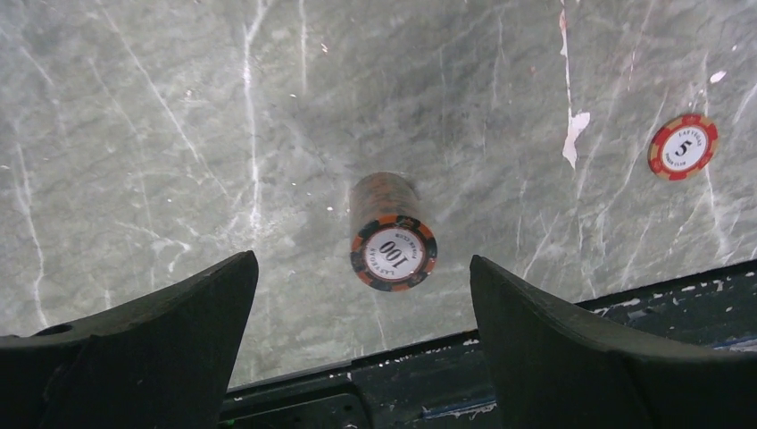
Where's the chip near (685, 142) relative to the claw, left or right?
Right.
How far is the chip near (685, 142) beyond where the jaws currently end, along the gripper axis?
Around 99 mm.
